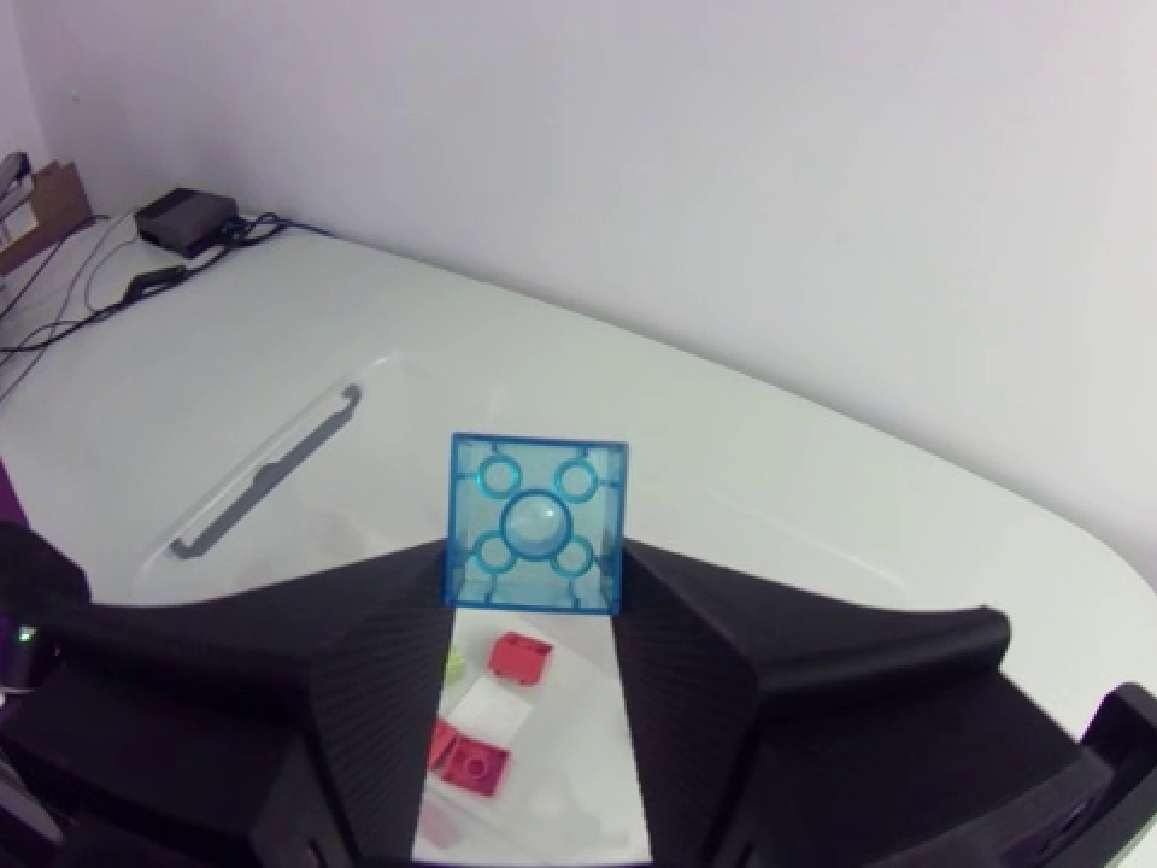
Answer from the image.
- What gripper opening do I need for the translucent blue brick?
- roughly 3.1 cm
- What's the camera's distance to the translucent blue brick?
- roughly 9.5 cm
